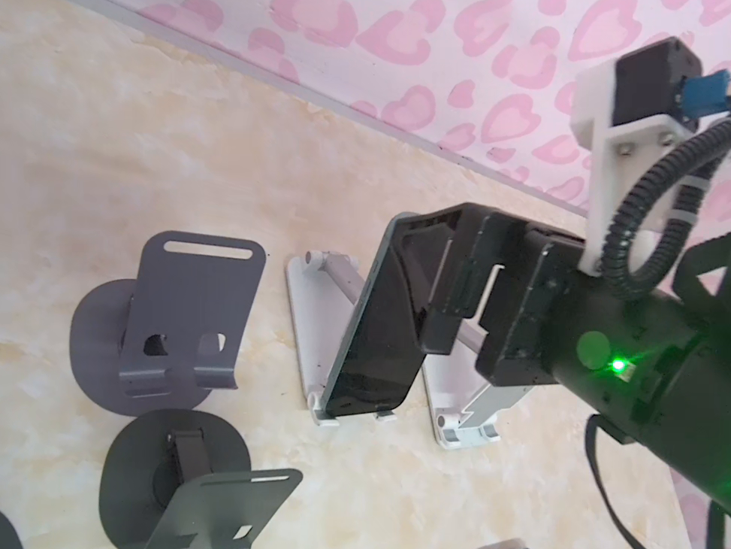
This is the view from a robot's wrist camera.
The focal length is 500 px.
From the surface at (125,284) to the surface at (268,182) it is 14.1 cm.
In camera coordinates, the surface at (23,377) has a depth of 28.8 cm.
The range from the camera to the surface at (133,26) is 42.9 cm.
